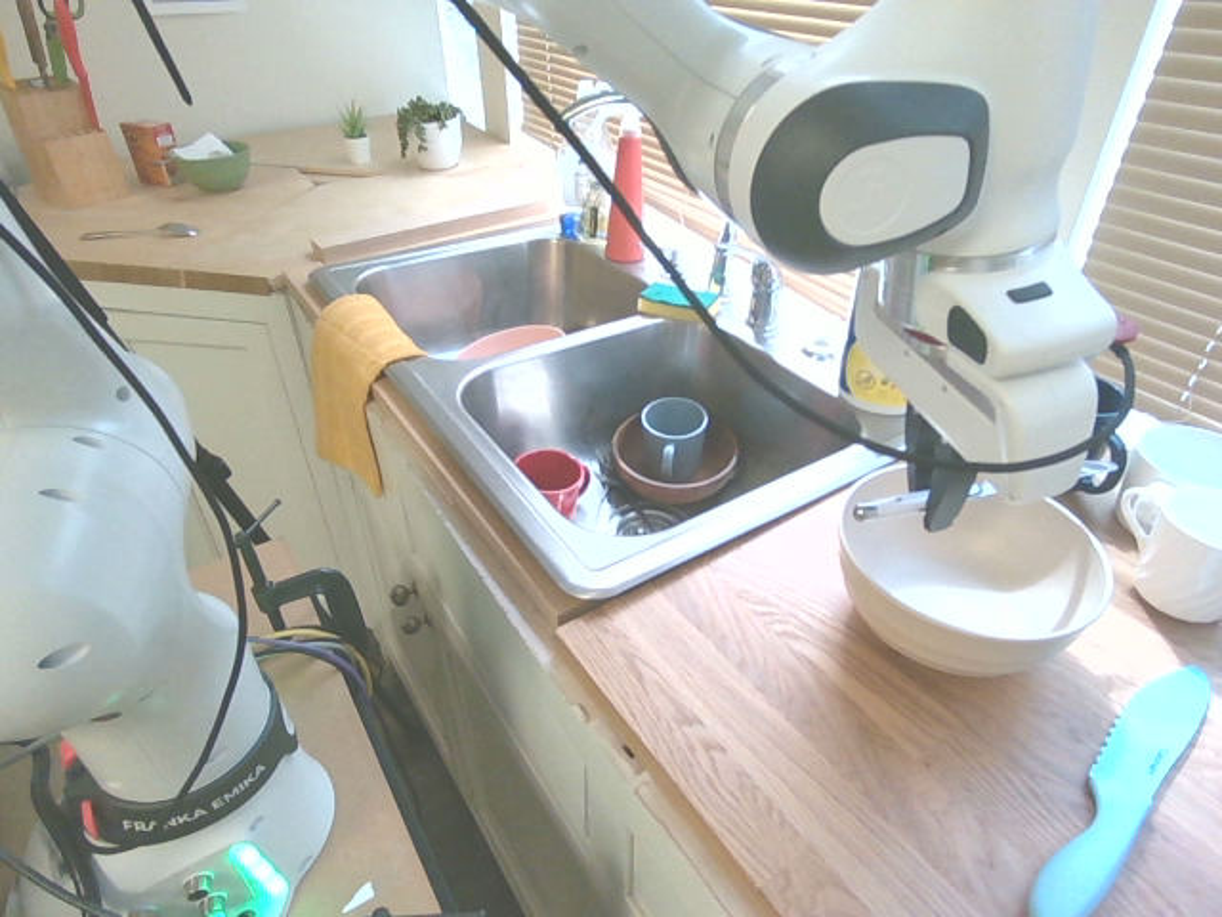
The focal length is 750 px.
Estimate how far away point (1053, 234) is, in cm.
37.9
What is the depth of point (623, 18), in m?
0.373
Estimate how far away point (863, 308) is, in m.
0.524
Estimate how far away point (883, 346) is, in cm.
51.0
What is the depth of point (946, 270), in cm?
38.6
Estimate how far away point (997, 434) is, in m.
0.402
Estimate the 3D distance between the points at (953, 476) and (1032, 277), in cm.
15.1
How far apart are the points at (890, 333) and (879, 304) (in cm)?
2.4
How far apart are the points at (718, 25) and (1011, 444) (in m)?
0.267
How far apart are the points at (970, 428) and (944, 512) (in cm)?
10.8
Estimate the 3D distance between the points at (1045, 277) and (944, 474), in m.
0.149
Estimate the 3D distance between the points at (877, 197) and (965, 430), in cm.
16.9
